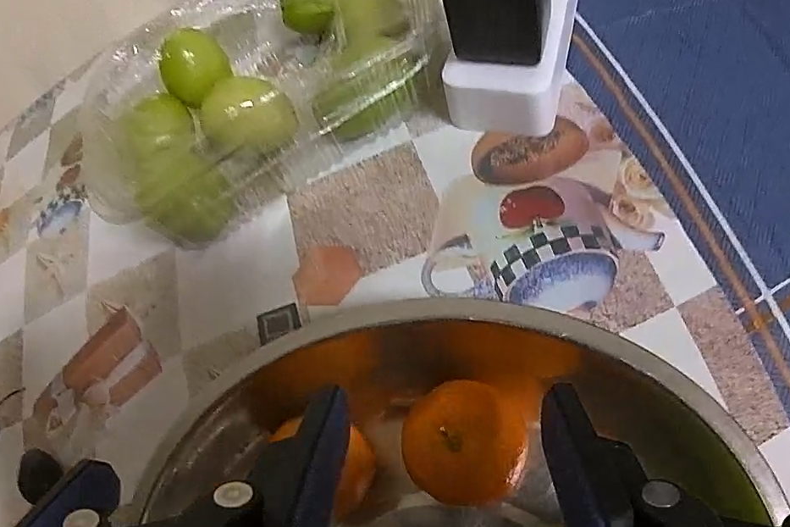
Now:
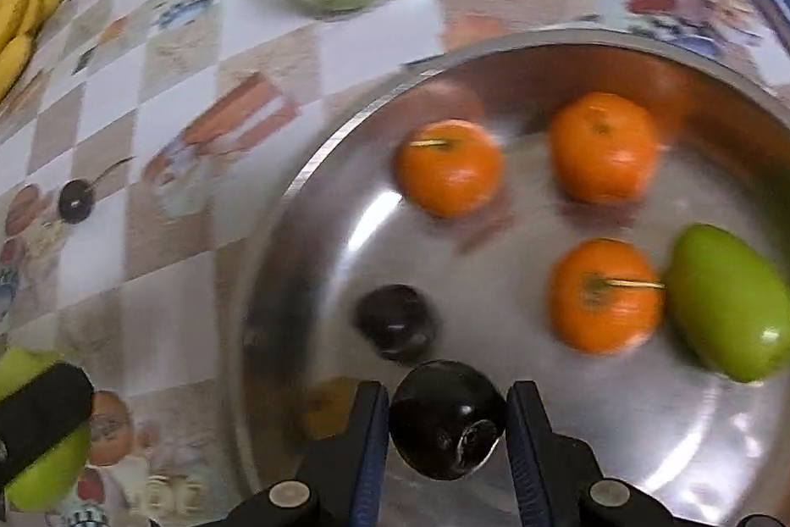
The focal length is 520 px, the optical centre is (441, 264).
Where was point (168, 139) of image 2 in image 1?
[51, 376]
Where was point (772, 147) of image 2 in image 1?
[667, 421]
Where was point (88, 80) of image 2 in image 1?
out of view
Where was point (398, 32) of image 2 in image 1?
[252, 269]
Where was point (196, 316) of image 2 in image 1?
out of view
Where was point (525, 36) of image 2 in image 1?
[367, 312]
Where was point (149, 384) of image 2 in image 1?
out of view
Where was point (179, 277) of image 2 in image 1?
out of view
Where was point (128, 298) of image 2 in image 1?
out of view
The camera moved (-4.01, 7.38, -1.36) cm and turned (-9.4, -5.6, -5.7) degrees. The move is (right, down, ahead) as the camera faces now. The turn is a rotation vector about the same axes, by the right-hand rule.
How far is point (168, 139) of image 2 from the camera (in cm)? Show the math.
Same point in image 1: (51, 376)
Lens distortion: too large to triangulate
Depth ≈ 26.4 cm
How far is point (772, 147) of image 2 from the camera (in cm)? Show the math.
Same point in image 1: (667, 421)
Lens distortion: too large to triangulate
Depth ≈ 15.6 cm
